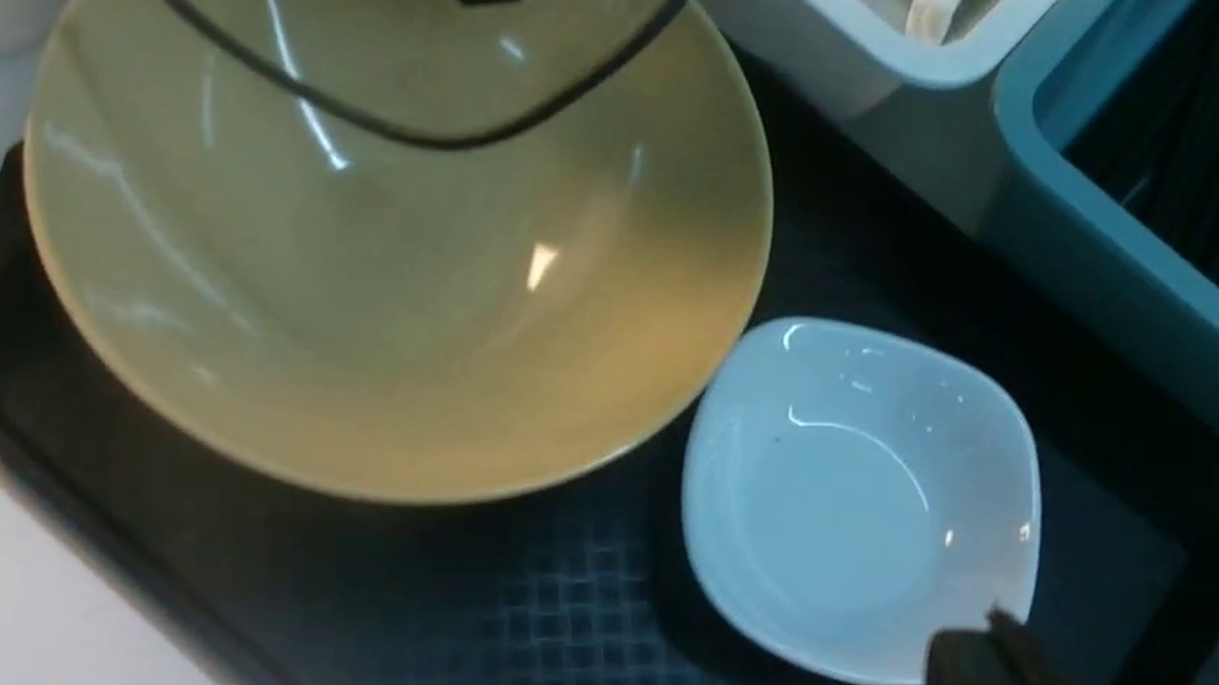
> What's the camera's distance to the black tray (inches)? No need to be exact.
17
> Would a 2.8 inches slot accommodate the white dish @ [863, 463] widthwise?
No.
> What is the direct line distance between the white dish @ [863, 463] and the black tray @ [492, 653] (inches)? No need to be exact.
6
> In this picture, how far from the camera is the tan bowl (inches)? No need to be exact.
17
